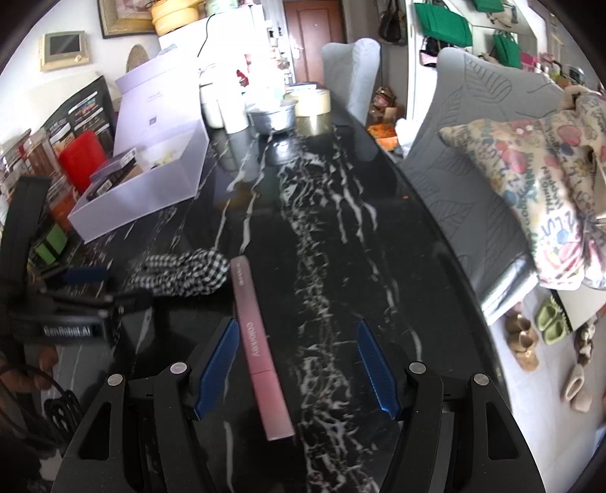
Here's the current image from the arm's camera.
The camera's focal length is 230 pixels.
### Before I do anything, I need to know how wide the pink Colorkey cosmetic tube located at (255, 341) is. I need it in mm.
~15 mm

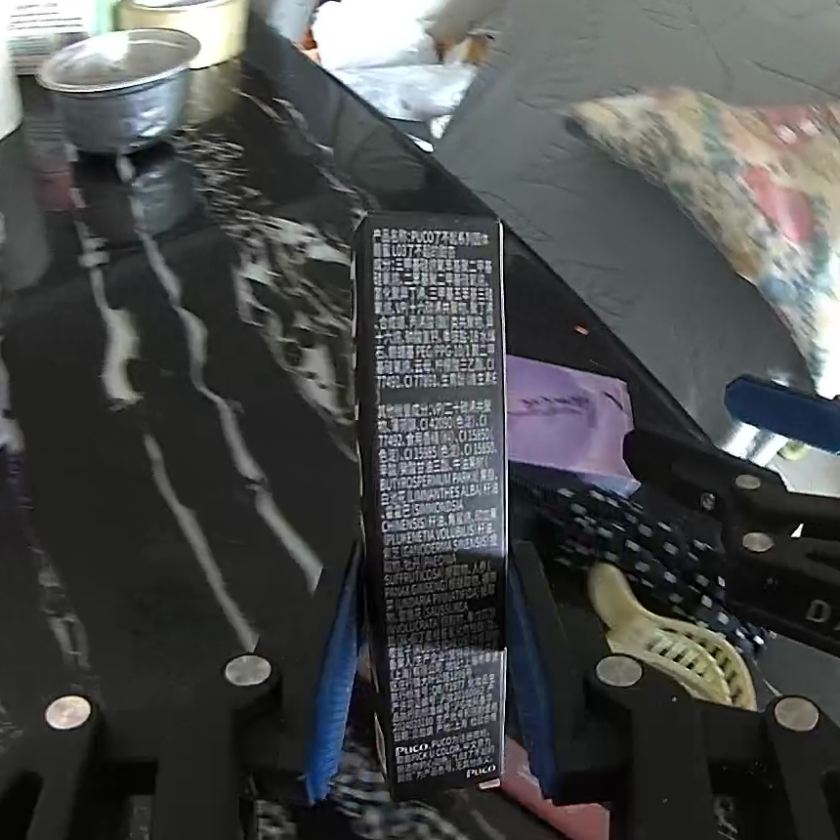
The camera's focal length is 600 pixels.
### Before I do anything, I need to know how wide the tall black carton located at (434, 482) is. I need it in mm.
~26 mm

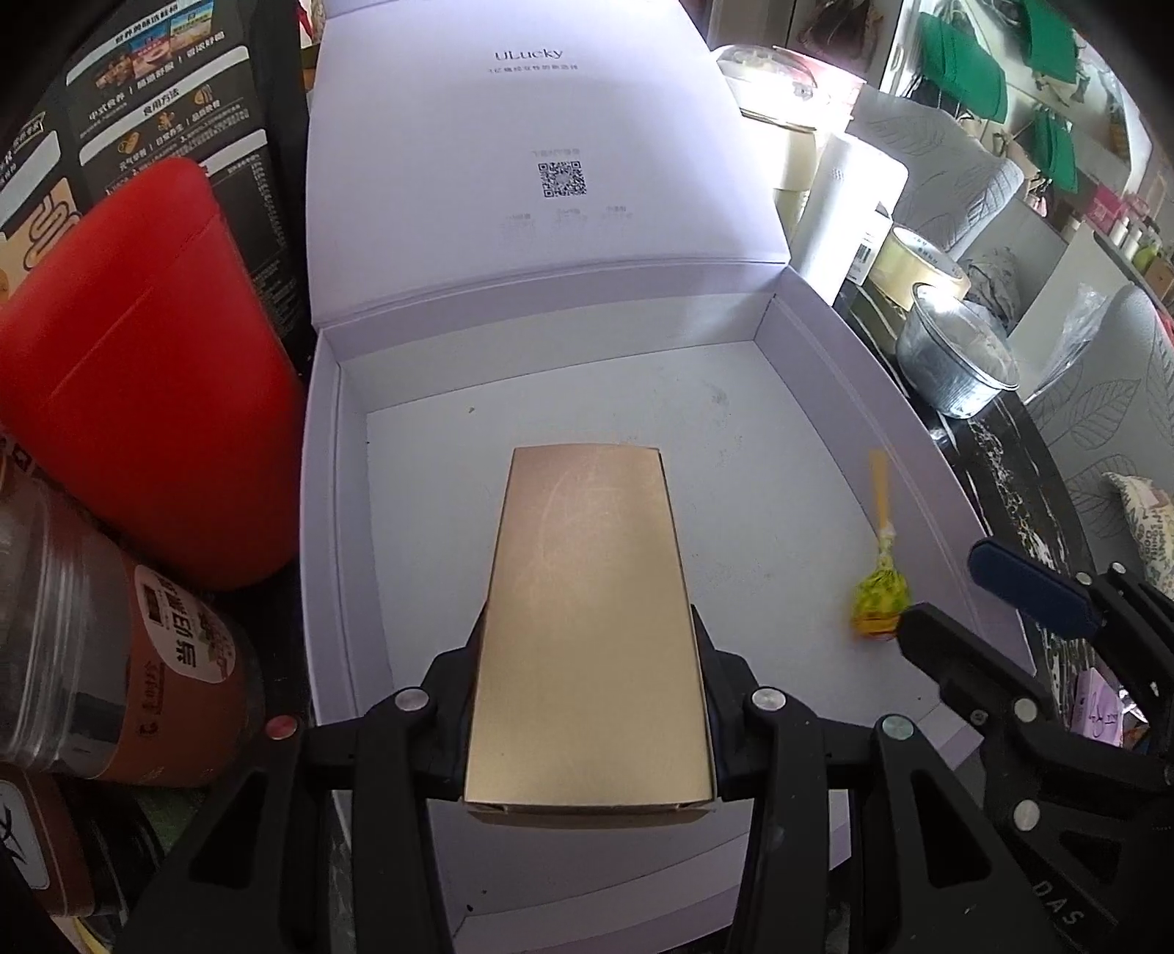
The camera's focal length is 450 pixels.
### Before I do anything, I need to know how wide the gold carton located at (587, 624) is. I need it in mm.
~43 mm

